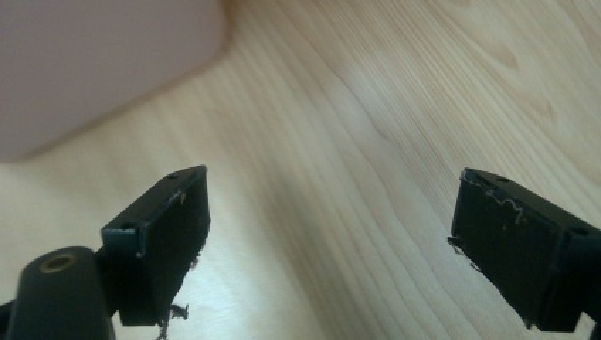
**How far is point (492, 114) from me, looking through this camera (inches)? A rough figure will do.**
7 in

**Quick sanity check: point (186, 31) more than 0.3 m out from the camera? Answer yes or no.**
no

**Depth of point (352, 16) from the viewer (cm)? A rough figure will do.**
19 cm

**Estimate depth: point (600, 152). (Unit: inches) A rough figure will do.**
7 in

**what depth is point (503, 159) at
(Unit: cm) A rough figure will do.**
18 cm

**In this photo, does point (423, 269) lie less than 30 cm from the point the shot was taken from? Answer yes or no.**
yes

